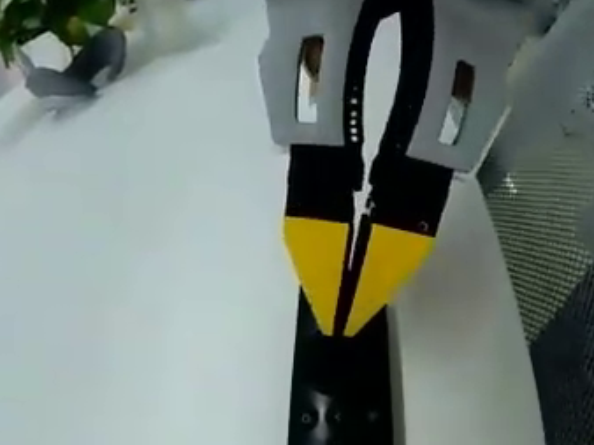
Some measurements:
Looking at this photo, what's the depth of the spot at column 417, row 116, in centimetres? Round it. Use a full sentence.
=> Measured from the camera, the spot at column 417, row 116 is 10 centimetres away.
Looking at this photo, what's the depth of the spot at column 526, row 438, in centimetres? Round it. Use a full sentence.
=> Measured from the camera, the spot at column 526, row 438 is 11 centimetres away.
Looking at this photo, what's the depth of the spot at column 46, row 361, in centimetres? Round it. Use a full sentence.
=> Measured from the camera, the spot at column 46, row 361 is 16 centimetres away.
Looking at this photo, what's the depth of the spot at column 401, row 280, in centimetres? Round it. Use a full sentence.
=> Measured from the camera, the spot at column 401, row 280 is 12 centimetres away.
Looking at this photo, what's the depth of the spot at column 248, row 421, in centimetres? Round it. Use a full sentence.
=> Measured from the camera, the spot at column 248, row 421 is 13 centimetres away.
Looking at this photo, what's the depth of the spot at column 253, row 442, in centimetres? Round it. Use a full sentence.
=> Measured from the camera, the spot at column 253, row 442 is 13 centimetres away.
